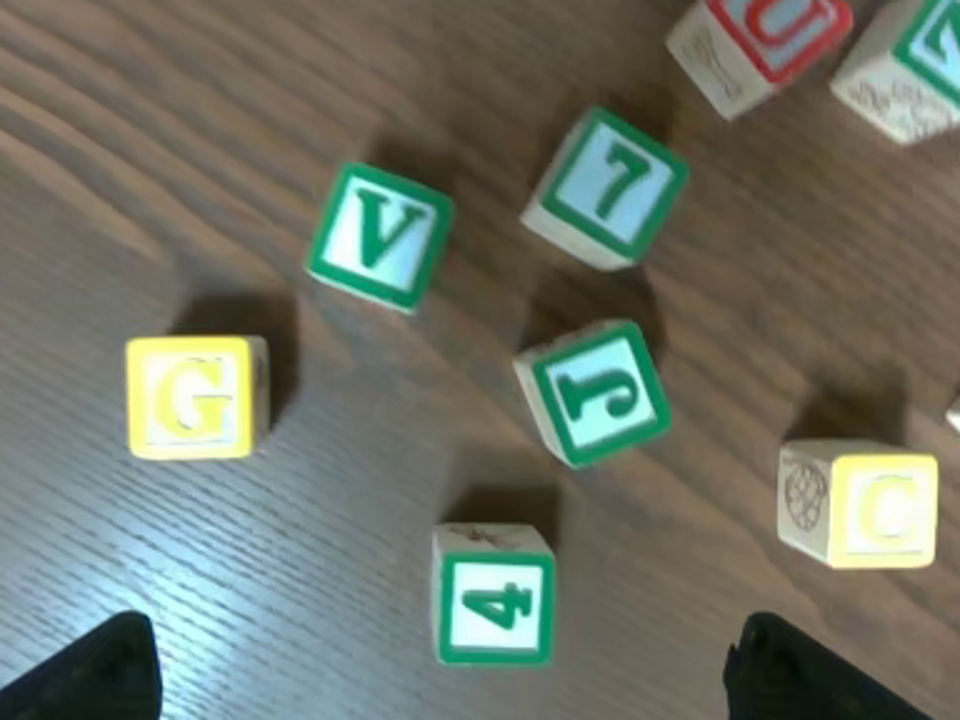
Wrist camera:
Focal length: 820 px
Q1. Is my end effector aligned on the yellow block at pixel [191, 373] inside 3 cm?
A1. Nope

